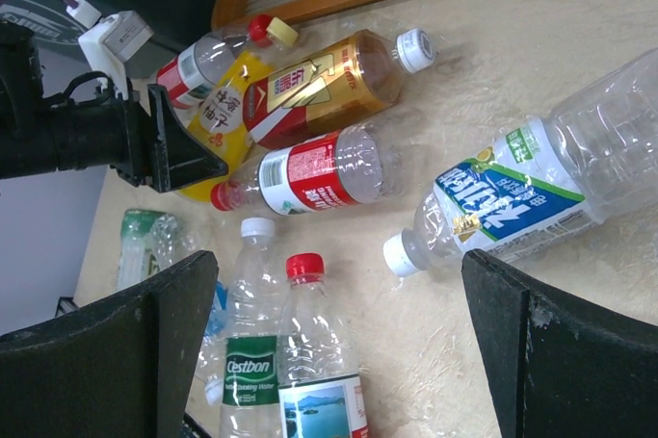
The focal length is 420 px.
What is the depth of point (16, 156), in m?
0.332
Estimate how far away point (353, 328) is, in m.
0.353
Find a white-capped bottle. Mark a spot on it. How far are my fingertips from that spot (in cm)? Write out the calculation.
Where the fingertips would meet: pixel (338, 256), depth ≈ 15.0 cm
White-capped bottle: pixel (637, 137), depth ≈ 19.3 cm
Forward = object depth - fingertip depth = 19.3 - 15.0 = 4.3 cm
Right of the fingertips ≈ 14.0 cm
Down from the fingertips ≈ -5.1 cm
Straight-line distance = sqrt(forward^2 + right^2 + down^2) = sqrt(4.3^2 + 14.0^2 + (-5.1)^2) = 15.5 cm
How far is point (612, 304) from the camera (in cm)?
24.1
